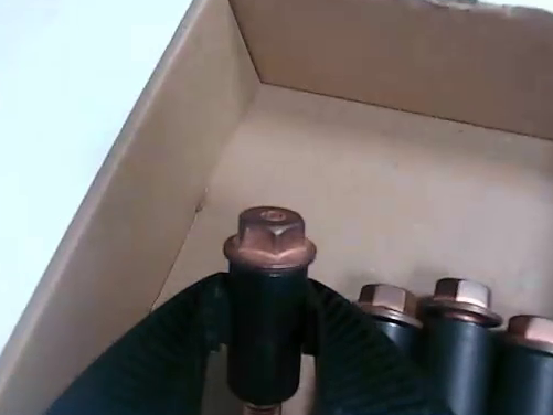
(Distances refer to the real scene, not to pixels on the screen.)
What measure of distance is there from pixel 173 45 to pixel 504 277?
12.2cm

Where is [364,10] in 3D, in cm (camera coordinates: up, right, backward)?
(5.7, 2.6, -14.6)

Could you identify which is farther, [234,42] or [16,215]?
[16,215]

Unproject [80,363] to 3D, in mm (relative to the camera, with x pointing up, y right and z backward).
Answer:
(-44, -55, -140)

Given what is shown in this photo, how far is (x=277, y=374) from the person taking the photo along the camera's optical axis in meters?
0.13

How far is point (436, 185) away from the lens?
0.17 meters

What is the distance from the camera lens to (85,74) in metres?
0.23

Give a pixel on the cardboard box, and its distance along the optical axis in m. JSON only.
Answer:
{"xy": [128, 231], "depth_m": 0.147}

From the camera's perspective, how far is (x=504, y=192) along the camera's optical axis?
0.16 metres

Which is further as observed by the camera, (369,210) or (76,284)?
(369,210)

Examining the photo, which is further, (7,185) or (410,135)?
(7,185)

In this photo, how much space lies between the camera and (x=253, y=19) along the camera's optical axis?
167 mm

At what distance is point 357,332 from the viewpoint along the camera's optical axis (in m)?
0.11

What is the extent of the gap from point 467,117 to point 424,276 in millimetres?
57

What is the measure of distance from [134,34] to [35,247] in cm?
10.8

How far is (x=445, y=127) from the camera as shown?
7.01 inches

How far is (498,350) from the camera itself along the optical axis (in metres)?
0.13

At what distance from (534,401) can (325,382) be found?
62mm
